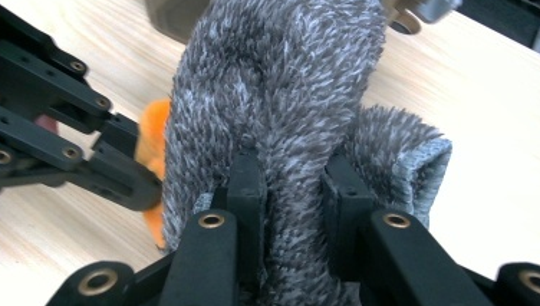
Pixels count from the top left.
Point (164, 79) is how far from the camera? Measure in cm.
=> 26.5
Next, the distance between the grey fuzzy cloth at (286, 72) and point (61, 194). Measure in cm.
=> 18.9
What depth does the camera see point (369, 277) at? Measure in cm.
=> 7.3
